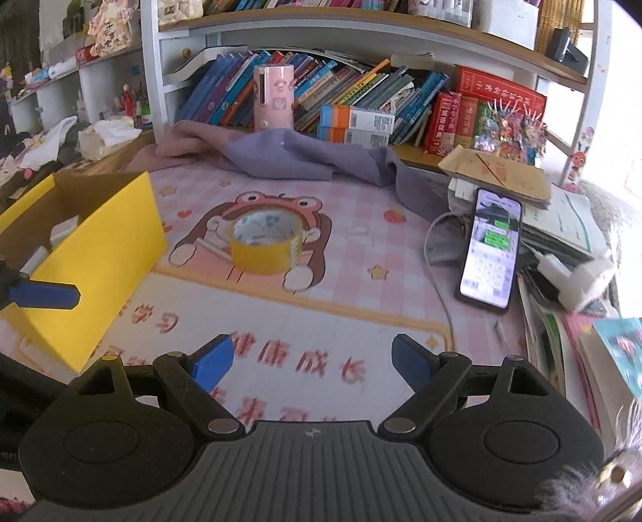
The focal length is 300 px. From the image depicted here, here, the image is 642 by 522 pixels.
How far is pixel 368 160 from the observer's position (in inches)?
19.74

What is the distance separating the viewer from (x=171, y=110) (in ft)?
2.076

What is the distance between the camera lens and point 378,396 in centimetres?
24.1

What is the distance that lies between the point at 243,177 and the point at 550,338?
1.774ft

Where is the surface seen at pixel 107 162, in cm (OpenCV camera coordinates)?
(-46.8, -24.2, 53.9)

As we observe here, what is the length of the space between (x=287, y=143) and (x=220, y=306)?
337 millimetres

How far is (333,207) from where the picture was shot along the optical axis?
46.0 cm

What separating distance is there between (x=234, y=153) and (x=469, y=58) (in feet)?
2.007

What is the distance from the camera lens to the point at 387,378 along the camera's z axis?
254 mm

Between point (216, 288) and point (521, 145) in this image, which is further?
point (521, 145)

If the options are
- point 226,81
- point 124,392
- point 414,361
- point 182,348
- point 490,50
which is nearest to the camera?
point 124,392

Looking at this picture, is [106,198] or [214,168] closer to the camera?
[106,198]

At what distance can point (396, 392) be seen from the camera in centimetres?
24.4

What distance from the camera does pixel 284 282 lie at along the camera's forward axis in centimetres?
33.9

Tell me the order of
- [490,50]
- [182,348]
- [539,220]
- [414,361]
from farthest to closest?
[490,50], [539,220], [182,348], [414,361]

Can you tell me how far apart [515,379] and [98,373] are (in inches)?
4.86

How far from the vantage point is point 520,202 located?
1.081 feet

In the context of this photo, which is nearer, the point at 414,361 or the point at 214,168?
the point at 414,361

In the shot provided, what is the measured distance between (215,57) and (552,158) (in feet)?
2.620

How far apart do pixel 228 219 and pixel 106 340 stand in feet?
0.799

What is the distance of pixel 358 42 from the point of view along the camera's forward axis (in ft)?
1.862

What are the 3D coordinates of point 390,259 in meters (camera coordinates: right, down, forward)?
(0.101, -0.011, 0.375)

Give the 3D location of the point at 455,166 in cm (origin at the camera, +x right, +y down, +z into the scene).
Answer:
(21.7, -15.3, 39.7)
